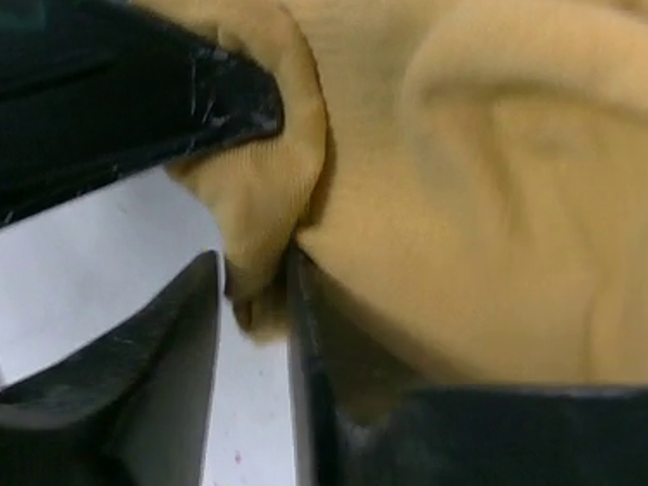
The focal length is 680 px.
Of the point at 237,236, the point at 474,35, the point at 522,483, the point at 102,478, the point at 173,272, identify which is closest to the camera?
the point at 522,483

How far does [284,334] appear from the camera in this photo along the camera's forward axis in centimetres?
16.2

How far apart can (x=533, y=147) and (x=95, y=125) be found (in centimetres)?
8.1

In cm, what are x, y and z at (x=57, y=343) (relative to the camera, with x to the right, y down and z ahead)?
(-10.1, 3.8, 25.5)

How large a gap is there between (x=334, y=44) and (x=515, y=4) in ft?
0.128

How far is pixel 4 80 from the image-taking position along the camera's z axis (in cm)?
12.1

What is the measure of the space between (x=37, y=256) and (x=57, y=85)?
149mm

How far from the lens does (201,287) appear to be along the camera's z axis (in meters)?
0.132

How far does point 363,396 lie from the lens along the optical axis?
0.255 ft

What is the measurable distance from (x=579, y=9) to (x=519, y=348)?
5.5cm

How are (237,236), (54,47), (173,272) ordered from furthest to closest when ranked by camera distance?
(173,272)
(237,236)
(54,47)

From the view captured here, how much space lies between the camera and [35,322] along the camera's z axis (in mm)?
266

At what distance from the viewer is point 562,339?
112mm

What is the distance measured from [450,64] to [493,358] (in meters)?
0.051

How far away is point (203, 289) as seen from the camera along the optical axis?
0.134 m

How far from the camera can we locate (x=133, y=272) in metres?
0.210

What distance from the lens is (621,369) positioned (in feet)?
0.343

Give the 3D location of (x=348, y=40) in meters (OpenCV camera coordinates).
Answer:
(0.004, -0.037, 0.123)

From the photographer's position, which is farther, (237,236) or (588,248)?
(237,236)

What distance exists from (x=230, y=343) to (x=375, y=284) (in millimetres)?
64

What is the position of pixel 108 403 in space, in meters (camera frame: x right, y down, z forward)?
(-0.023, 0.017, 0.071)

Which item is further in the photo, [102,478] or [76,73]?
[76,73]

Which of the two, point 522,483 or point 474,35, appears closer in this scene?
point 522,483
